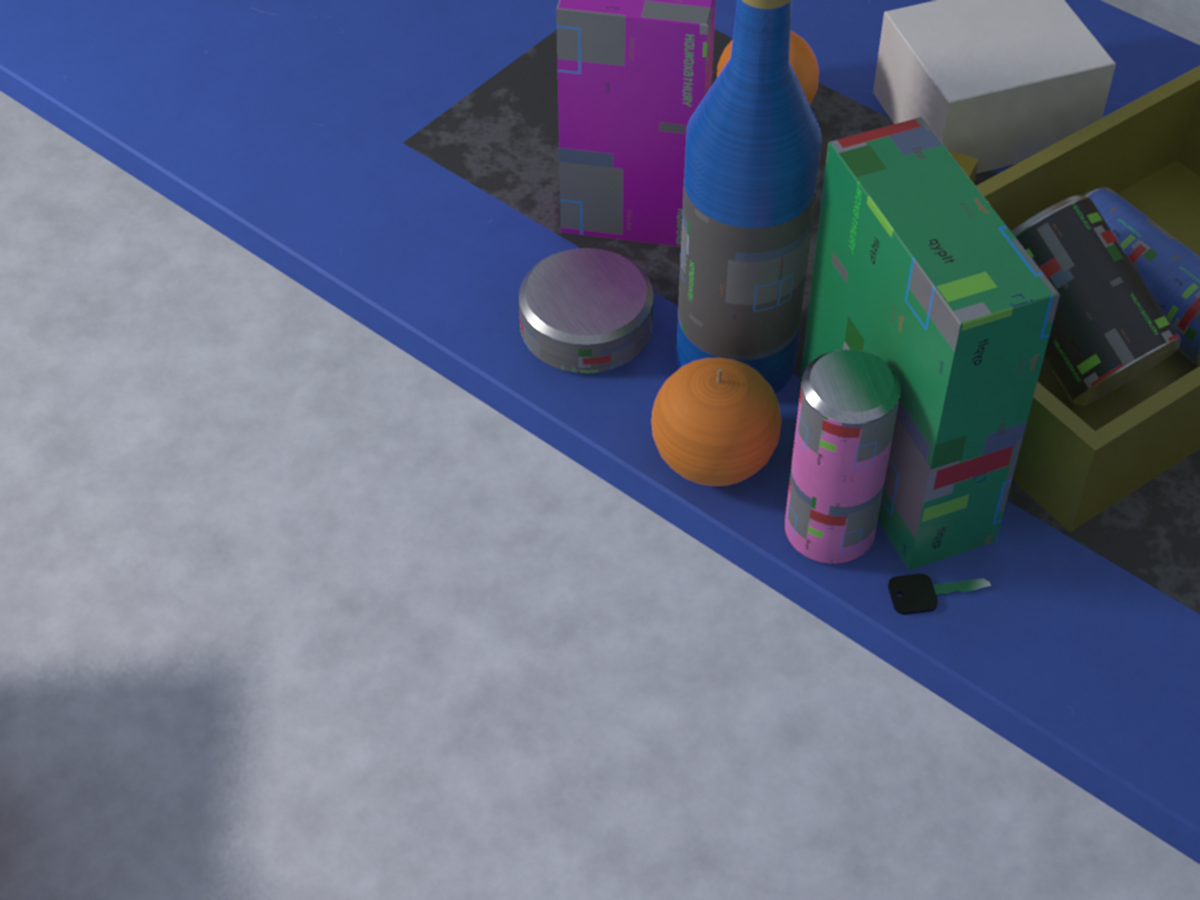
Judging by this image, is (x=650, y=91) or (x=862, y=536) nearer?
(x=862, y=536)

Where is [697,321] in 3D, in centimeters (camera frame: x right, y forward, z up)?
(5.9, 116.9, 7.7)

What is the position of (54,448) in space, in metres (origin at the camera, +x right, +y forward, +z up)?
(-0.666, 2.370, 0.002)

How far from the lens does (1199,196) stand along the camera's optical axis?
52.21 inches

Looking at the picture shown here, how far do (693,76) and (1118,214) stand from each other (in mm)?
289

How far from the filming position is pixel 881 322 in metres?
1.058

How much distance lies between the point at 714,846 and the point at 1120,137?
994mm

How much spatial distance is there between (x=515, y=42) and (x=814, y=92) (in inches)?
9.25

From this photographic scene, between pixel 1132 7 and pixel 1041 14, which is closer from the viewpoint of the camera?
pixel 1041 14

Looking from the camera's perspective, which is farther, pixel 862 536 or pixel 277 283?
pixel 277 283

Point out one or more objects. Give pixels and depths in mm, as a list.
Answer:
- box [934, 325]: 995 mm

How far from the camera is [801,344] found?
1241 millimetres

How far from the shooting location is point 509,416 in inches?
48.63

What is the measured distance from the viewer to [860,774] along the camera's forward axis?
2.079 meters

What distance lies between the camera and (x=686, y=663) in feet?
7.119

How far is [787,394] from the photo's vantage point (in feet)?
3.983

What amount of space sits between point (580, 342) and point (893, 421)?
0.767 feet

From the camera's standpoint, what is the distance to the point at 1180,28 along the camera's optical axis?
2.862 meters
